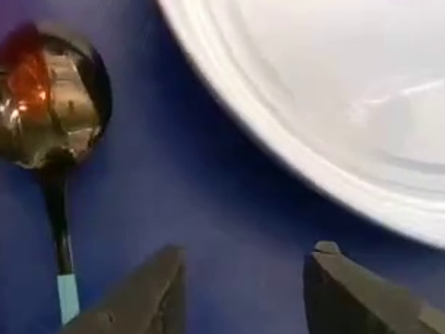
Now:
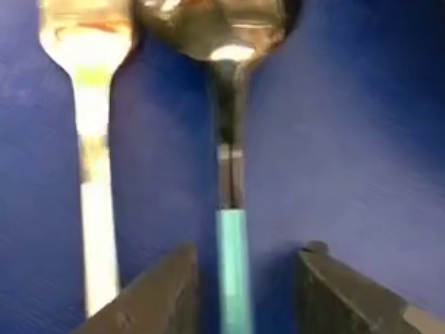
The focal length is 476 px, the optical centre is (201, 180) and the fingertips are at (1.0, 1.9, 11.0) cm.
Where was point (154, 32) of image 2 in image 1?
[1, 141]
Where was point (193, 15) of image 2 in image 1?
[32, 124]
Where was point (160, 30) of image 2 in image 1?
[6, 138]
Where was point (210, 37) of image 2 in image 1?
[45, 142]
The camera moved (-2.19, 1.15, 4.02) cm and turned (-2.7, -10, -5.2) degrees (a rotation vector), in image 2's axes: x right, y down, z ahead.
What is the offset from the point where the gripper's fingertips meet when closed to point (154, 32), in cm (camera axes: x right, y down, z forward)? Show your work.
In image 1: (1, 141)
Lens distortion: small
Without the rotation = (1, 141) rotated by (2.7, 10, 5.2) degrees = (97, 108)
Shift in y = 108 − 32 = 76 px
Pixels from centre = 108 − 180 = -72 px
Depth = (focal length × move down − pixels from centre × move ahead) / shift = (476 × 1.15 − (-72) × 4.02) / 76 = (547.4 − (-289.44)) / 76 = 836.84 / 76 = 11.0 cm
Right of the camera = (x − centre x) × depth / focal length = (154 − 201) × 11.0 / 476 = -1.1 cm
Down from the camera = (y − centre y) × depth / focal length = (32 − 180) × 11.0 / 476 = -3.4 cm
From the fingertips = (right, down, depth) − fingertips = (-1.1, -3.4, 11.0) − (1.0, 1.9, 11.0) = (-2.1, -5.3, 0.0) cm
Between the fingers? no
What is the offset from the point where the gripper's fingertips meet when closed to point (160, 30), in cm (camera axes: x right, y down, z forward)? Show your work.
In image 1: (6, 138)
Lens distortion: small
Without the rotation = (6, 138) rotated by (2.7, 10, 5.2) degrees = (102, 105)
Shift in y = 105 − 30 = 75 px
Pixels from centre = 105 − 180 = -75 px
Depth = (focal length × move down − pixels from centre × move ahead) / shift = (476 × 1.15 − (-75) × 4.02) / 75 = (547.4 − (-301.5)) / 75 = 848.9 / 75 = 11.3 cm
Right of the camera = (x − centre x) × depth / focal length = (160 − 201) × 11.3 / 476 = -1.0 cm
Down from the camera = (y − centre y) × depth / focal length = (30 − 180) × 11.3 / 476 = -3.6 cm
From the fingertips = (right, down, depth) − fingertips = (-1.0, -3.6, 11.3) − (1.0, 1.9, 11.0) = (-2.0, -5.5, 0.3) cm
Between the fingers? no
